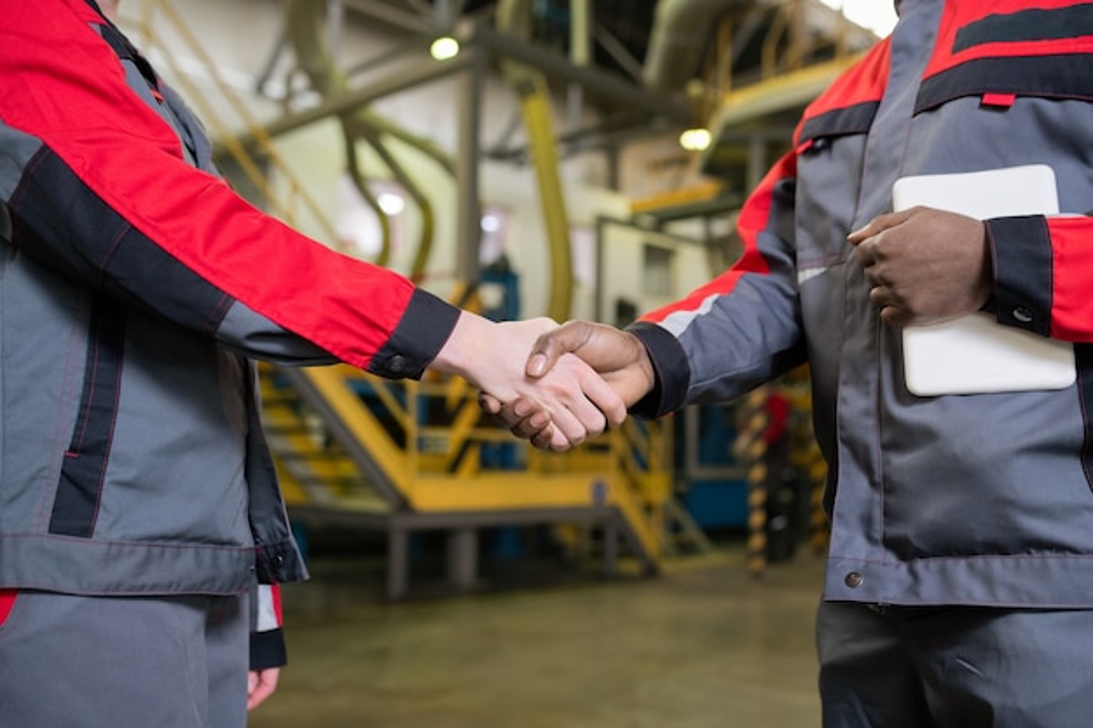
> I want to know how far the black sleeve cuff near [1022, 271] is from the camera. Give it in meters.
1.5 m
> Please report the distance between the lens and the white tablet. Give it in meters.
1.6 m
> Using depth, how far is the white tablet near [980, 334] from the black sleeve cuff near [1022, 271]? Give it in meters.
0.1 m
